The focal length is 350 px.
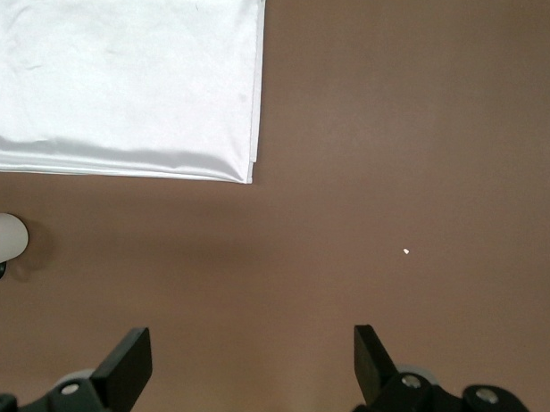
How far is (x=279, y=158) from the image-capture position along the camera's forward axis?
0.61 metres

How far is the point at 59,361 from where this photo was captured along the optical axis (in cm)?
67.2

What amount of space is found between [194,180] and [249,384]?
40.7cm

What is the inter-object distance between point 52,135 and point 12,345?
0.42m

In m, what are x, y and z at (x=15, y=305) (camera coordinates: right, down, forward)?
(-0.499, 0.192, 0.660)

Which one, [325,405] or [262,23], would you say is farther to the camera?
[325,405]

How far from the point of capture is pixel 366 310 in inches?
25.40

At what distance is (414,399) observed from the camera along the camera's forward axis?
9.6 cm

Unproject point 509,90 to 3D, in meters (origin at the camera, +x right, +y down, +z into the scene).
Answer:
(0.405, -0.200, 0.589)

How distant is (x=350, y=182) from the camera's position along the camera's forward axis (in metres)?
0.62

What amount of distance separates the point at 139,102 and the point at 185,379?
0.53 meters

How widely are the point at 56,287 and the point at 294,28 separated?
64.4 centimetres

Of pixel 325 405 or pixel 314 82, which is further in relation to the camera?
pixel 325 405

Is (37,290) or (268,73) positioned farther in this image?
(37,290)

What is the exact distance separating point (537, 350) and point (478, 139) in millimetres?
417

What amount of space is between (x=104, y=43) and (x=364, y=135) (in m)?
0.48

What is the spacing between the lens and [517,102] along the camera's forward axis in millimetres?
591

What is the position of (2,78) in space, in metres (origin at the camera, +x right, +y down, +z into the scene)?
(-0.481, -0.226, 0.605)

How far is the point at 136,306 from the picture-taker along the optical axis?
2.144 feet

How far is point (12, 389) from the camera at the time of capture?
681 millimetres

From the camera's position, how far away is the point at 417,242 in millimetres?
628
